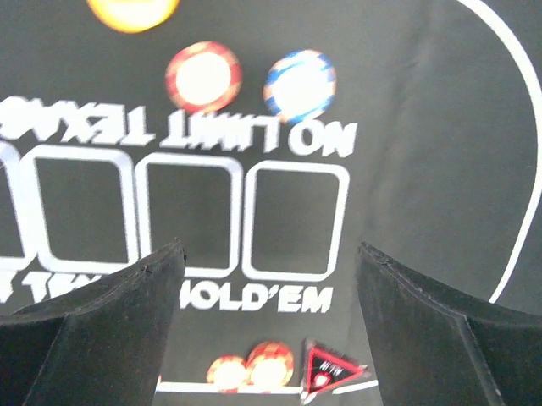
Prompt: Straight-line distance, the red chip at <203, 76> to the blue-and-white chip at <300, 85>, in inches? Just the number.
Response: 2.3

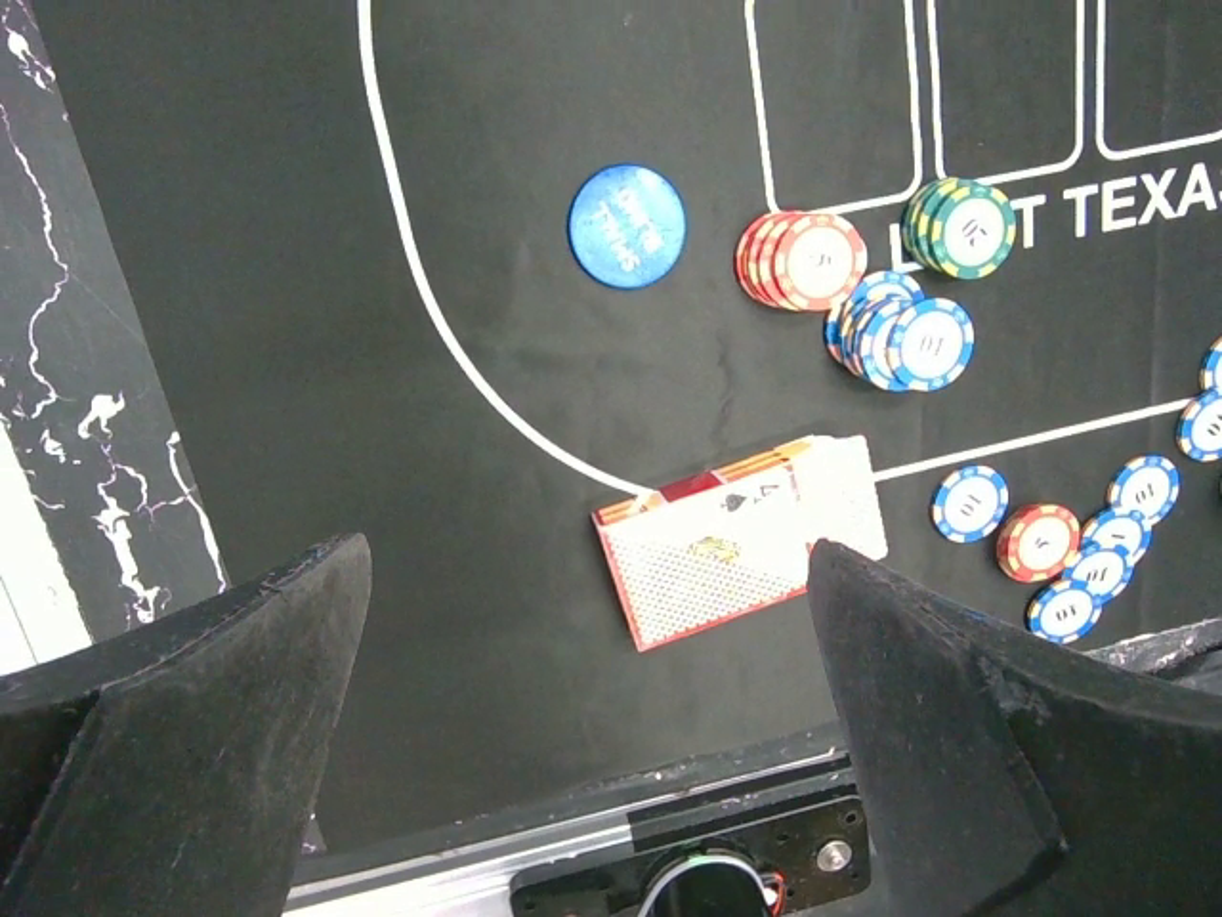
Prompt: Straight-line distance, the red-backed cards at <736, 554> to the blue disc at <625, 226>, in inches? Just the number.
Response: 5.9

